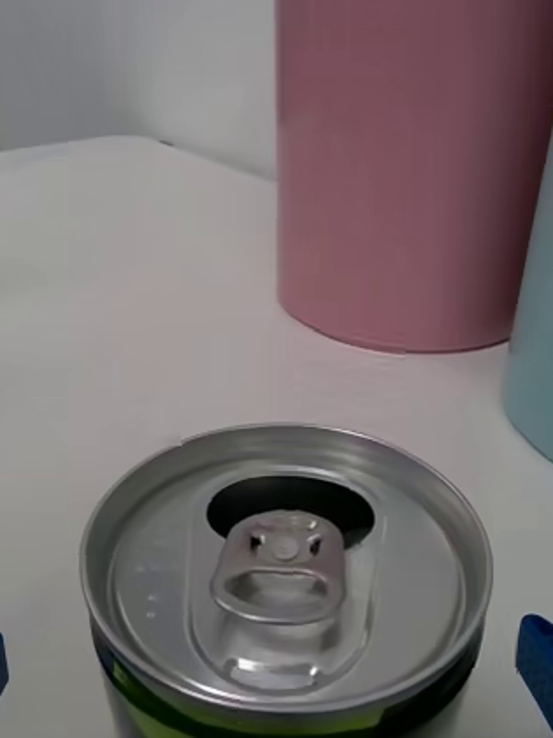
The distance between the lens and the spot at (390, 364) is 34.5 centimetres.
From the spot at (265, 610) to the spot at (132, 371) it is 26.9 centimetres.
The distance from the camera to the spot at (58, 18) is 89.6 centimetres.
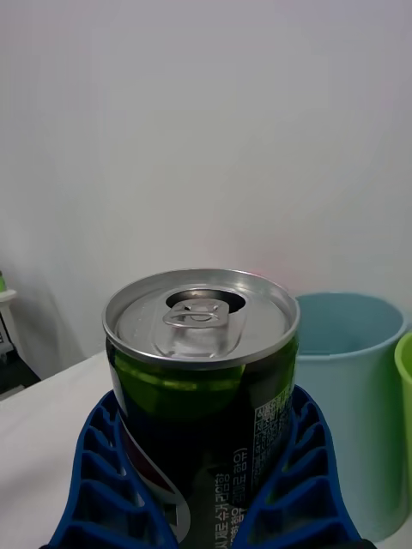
The distance between the lens and the spot at (213, 234) is 57.9 centimetres.
From the spot at (324, 273) to the spot at (298, 82) it is 23.3 centimetres.
The distance from the camera to the spot at (298, 82) is 39.0 centimetres.
